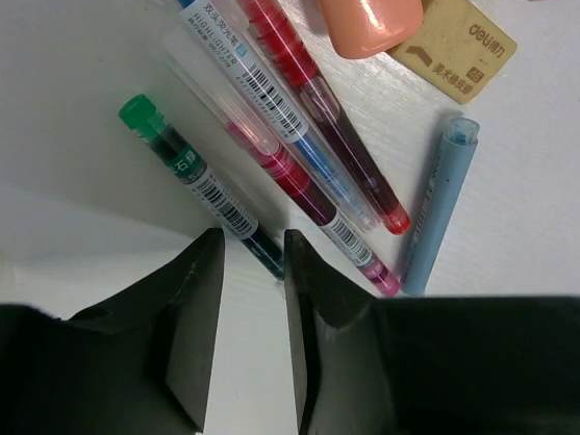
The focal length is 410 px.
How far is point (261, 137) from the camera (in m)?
0.120
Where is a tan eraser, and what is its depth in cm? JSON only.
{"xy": [452, 40], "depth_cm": 10.8}
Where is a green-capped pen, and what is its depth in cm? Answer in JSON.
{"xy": [198, 181], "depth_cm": 12.5}
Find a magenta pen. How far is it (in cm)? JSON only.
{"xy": [298, 185], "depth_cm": 13.2}
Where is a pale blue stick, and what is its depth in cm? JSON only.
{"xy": [436, 206], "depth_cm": 14.9}
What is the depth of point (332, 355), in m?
0.050
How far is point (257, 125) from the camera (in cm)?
11.9
